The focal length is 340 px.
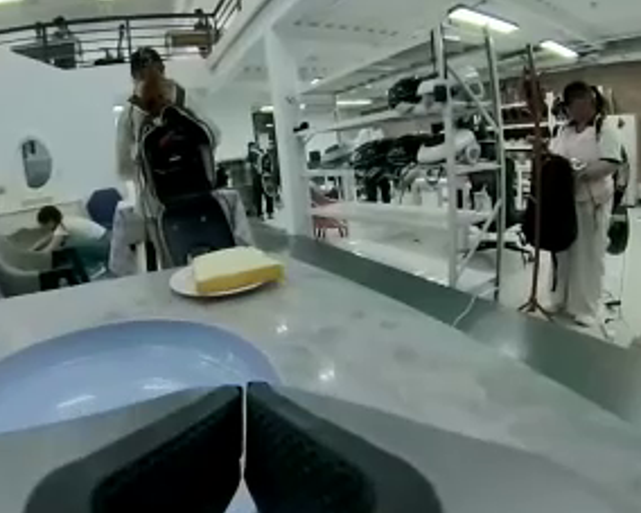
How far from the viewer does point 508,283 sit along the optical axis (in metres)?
2.679

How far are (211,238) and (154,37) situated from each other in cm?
525.7

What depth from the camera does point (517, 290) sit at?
2553mm

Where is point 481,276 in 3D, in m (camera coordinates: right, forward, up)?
(1.255, 2.643, -0.169)

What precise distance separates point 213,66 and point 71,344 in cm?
586.9

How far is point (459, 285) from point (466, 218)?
491 mm

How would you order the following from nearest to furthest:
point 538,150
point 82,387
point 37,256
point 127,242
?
point 82,387, point 37,256, point 127,242, point 538,150

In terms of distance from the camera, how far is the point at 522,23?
3577 millimetres

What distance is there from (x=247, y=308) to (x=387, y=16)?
14.514 feet

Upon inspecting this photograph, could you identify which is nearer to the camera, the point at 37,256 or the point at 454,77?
the point at 37,256

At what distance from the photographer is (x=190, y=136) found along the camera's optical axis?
1.320 metres

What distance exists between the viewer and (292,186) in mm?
3681

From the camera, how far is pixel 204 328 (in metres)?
0.271

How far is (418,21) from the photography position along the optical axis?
3.712m

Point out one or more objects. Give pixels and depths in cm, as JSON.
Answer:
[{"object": "blue plate", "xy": [98, 369], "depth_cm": 24.6}]

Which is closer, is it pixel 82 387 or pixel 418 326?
pixel 82 387

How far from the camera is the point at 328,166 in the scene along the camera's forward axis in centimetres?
351.8

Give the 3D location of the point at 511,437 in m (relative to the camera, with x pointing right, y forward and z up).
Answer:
(0.117, 0.190, -0.108)
